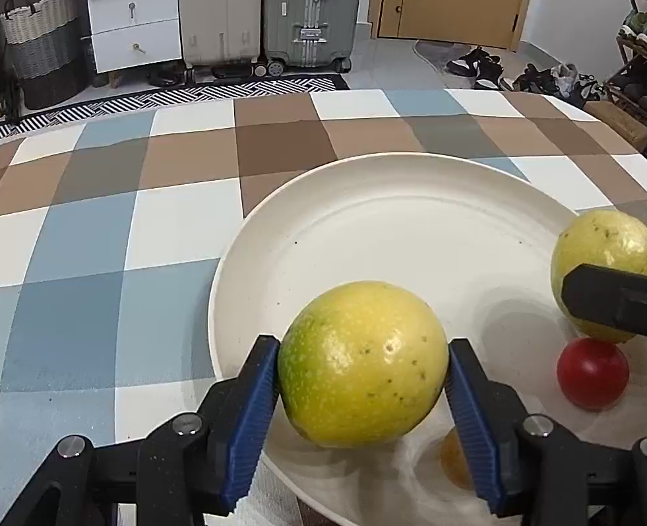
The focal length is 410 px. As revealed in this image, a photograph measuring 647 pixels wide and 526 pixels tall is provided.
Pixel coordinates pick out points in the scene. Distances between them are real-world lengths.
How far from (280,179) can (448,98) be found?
0.788 feet

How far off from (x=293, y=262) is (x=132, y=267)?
0.335 ft

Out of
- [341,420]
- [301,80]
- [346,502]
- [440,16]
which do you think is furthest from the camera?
[440,16]

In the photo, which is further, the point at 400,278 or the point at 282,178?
the point at 282,178

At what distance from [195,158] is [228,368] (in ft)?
0.671

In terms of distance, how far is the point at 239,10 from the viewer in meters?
1.531

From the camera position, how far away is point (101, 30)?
143.7 cm

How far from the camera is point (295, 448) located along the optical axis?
151 mm

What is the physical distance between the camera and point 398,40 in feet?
7.354

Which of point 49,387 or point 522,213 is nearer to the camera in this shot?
point 49,387

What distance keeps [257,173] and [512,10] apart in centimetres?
296.2

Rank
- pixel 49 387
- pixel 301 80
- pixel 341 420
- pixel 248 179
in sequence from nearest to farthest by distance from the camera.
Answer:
pixel 341 420 < pixel 49 387 < pixel 248 179 < pixel 301 80

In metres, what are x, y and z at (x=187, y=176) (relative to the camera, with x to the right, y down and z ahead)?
(-0.104, -0.064, 0.293)

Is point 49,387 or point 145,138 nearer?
point 49,387

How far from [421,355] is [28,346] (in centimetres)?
21.7

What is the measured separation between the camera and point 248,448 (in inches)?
3.20

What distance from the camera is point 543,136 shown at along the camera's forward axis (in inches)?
14.73

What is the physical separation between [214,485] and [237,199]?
0.758 ft

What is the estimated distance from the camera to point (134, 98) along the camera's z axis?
1.569m

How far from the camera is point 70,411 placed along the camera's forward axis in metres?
0.167

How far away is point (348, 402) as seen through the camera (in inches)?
3.93

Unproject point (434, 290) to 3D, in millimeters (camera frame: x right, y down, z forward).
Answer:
(63, 16, 223)

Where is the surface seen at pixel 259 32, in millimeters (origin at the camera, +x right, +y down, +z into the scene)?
(-314, -1043, 1626)
